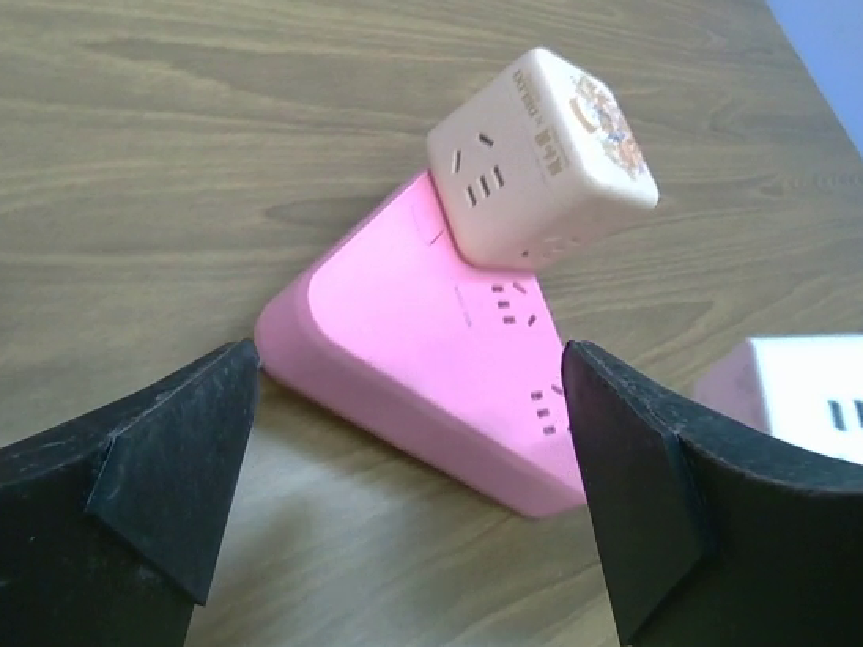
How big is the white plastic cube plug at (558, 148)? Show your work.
Actual size ≈ 7.4 cm
Edge pixels: (442, 206), (623, 116)
Size in pixels = sqrt((623 - 442)^2 + (206 - 116)^2) = 202 px
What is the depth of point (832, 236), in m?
0.520
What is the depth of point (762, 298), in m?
0.408
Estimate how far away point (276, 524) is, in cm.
18.6
